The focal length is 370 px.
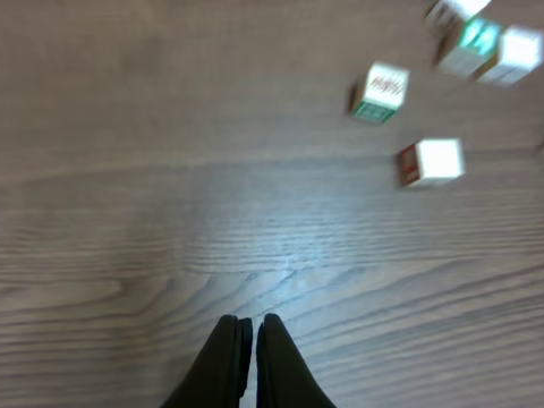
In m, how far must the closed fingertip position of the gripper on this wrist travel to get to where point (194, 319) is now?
0.18

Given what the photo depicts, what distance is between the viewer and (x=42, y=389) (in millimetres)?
238

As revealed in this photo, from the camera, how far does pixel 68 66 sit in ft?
0.94

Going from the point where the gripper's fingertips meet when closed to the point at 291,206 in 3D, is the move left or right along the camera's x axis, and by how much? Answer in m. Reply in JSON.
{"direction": "right", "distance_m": 0.024}

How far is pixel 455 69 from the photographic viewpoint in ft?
1.10

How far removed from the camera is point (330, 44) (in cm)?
32.4

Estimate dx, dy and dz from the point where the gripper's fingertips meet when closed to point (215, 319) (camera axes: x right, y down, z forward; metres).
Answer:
(-0.032, 0.050, 0.170)

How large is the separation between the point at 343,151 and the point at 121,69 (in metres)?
0.19

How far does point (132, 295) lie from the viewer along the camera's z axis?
260 mm

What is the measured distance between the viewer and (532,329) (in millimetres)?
298

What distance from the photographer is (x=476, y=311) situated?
29.5 centimetres

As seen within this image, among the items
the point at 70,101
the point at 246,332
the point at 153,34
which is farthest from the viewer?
the point at 153,34

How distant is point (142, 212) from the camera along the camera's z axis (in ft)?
0.89

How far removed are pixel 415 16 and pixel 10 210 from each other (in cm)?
37.7

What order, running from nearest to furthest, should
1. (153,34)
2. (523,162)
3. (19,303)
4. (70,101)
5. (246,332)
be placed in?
(246,332) → (19,303) → (70,101) → (153,34) → (523,162)

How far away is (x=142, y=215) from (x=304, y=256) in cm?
12.7

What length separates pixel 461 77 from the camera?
1.103 feet

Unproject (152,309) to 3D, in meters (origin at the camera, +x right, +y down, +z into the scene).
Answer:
(-0.087, 0.077, 0.260)

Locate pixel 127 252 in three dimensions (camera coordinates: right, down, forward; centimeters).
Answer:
(-10.8, 3.6, 26.5)

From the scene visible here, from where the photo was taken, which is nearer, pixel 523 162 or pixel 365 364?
pixel 365 364

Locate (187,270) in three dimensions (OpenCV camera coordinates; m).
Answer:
(-0.063, 0.049, 0.269)

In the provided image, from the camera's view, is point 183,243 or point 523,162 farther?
point 523,162

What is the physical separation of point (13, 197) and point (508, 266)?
1.273 feet

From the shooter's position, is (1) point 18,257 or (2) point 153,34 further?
(2) point 153,34

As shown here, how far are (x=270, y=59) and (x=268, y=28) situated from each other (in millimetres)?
30

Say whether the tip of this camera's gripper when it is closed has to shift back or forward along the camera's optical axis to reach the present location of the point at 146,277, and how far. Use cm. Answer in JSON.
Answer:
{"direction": "forward", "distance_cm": 16.9}

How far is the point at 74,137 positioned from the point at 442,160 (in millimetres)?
282
